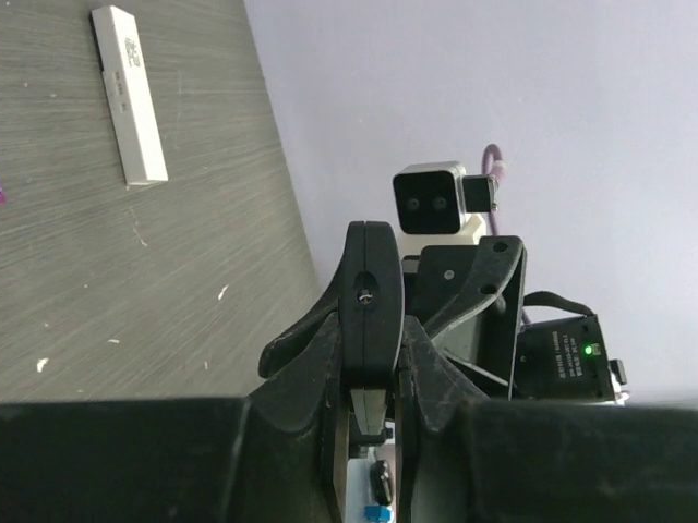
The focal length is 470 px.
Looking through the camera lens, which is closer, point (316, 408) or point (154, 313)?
point (316, 408)

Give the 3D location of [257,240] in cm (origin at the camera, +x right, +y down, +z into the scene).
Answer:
(-12.3, -2.9, 65.4)

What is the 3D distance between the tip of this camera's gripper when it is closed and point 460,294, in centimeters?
8.5

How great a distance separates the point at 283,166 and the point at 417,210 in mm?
510

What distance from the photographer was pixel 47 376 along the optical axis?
33.6 centimetres

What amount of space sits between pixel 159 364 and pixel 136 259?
0.097 meters

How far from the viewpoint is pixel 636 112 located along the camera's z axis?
0.673 meters

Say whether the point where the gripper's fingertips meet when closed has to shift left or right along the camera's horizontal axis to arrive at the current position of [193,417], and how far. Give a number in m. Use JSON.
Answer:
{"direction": "left", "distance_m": 0.017}

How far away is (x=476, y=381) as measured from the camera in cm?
21.1

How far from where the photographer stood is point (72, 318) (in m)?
0.363

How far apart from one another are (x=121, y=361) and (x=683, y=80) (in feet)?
2.604

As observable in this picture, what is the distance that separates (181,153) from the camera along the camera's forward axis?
20.41 inches

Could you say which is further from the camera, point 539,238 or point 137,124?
point 539,238

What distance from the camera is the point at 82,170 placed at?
0.392 metres

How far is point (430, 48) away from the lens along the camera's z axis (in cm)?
70.6

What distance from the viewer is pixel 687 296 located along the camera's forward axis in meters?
0.739

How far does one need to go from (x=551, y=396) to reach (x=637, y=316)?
60.9 centimetres

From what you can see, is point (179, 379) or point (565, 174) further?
point (565, 174)

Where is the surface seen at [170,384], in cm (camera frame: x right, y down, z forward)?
(-16.6, 11.5, 45.0)

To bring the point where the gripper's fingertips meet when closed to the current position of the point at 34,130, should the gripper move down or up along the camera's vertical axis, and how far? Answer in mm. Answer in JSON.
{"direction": "up", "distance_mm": 115}

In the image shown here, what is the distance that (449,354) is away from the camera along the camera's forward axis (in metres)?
0.200

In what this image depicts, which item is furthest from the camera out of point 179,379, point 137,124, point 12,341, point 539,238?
point 539,238

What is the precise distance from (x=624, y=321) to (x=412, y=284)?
674 millimetres

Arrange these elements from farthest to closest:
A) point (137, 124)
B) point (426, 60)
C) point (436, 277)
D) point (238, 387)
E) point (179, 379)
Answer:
1. point (426, 60)
2. point (238, 387)
3. point (179, 379)
4. point (137, 124)
5. point (436, 277)

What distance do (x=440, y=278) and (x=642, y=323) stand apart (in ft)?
2.247

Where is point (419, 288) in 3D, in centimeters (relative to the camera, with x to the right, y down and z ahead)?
(4.0, 1.5, 26.5)

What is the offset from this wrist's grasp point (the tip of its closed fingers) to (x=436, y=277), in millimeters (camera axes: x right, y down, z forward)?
(44, -10, 115)
